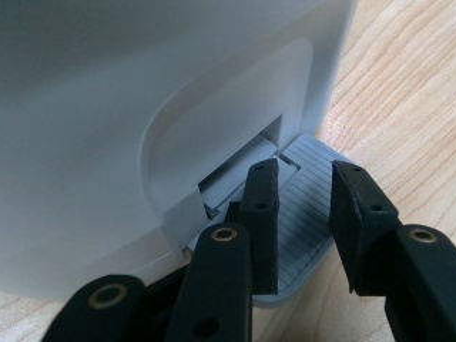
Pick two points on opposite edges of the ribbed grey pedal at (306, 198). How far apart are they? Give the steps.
Real size ≈ 6.1 cm
Opposite edges: (287, 298), (317, 141)
Apparent size = √((317 - 287)² + (298 - 141)²) = 160 px
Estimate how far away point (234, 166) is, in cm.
10.7
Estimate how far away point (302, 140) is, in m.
0.13
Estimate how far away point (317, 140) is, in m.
0.14
